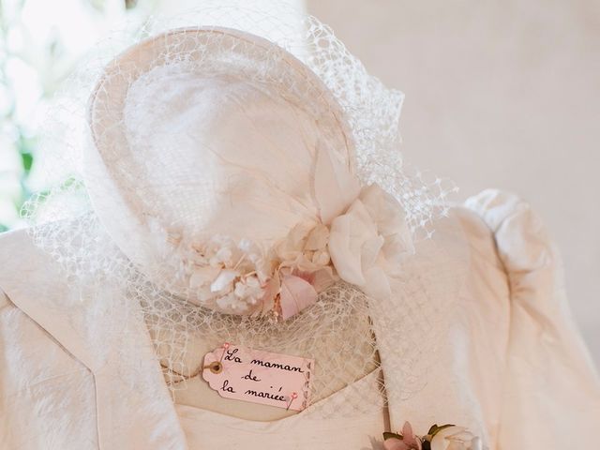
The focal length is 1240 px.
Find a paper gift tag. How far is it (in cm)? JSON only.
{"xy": [259, 376], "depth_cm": 100.1}
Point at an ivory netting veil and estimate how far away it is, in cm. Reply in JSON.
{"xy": [194, 190], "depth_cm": 92.4}
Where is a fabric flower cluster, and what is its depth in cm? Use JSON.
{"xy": [301, 260], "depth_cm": 92.8}
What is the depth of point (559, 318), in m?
1.139
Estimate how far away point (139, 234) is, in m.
0.932
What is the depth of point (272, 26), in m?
1.023
